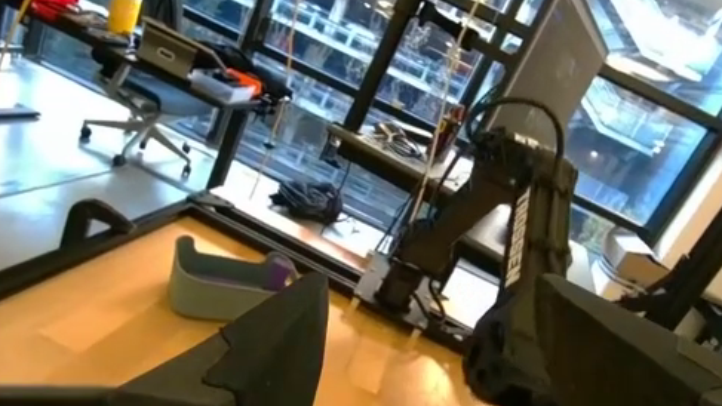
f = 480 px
the point at column 163, row 291 distance from viewpoint (m) ... 0.6
direct distance the point at column 318, row 180–the point at column 163, row 291 (m) ... 3.0
the point at column 175, row 168 depth (from camera) (m) ... 3.2
the point at column 541, row 265 range from camera (m) ... 0.4
more remote of the point at column 318, row 180 and the point at column 678, row 314 ... point at column 318, row 180
depth reading for the point at column 171, row 145 (m) ... 3.2
the point at column 42, row 34 camera depth (m) ... 3.6
the point at column 42, row 34 → the point at column 171, row 145 length (m) ... 1.5
